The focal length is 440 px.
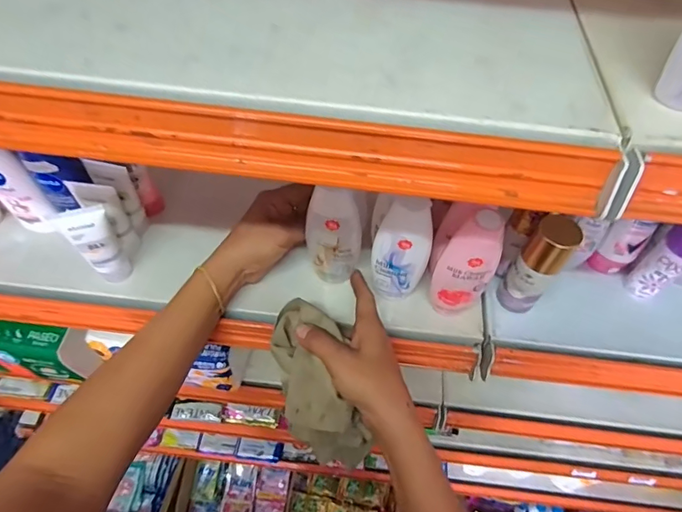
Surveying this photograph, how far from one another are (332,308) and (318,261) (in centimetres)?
9.1

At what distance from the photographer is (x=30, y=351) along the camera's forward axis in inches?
20.60

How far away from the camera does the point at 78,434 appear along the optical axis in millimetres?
322

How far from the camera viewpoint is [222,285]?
401 mm

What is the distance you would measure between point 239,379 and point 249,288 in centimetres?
19.6

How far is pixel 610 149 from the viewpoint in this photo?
213 mm

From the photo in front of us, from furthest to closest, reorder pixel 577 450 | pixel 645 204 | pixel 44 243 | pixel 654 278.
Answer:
1. pixel 577 450
2. pixel 44 243
3. pixel 654 278
4. pixel 645 204

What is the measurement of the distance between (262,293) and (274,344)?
0.277ft

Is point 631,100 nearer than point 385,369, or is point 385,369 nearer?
point 631,100

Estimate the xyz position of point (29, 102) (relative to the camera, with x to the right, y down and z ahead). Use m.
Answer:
(-0.161, -0.079, 0.230)

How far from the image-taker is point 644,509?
3.478 feet

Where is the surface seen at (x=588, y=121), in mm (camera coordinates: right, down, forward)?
(127, -69, 222)

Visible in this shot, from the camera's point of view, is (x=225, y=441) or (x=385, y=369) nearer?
(x=385, y=369)

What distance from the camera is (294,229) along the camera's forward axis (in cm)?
41.4

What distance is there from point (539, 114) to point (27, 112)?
266 mm

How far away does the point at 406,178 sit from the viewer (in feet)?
0.761

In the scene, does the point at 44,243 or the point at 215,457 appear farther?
the point at 215,457

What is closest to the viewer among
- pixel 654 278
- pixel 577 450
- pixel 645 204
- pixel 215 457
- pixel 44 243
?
pixel 645 204

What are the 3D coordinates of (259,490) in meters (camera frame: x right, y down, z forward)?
(-0.257, 0.747, 1.403)

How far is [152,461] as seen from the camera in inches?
56.45

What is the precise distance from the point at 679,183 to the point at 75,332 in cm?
58.9

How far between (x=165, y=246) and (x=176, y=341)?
15.3 centimetres

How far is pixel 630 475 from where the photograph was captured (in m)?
0.761
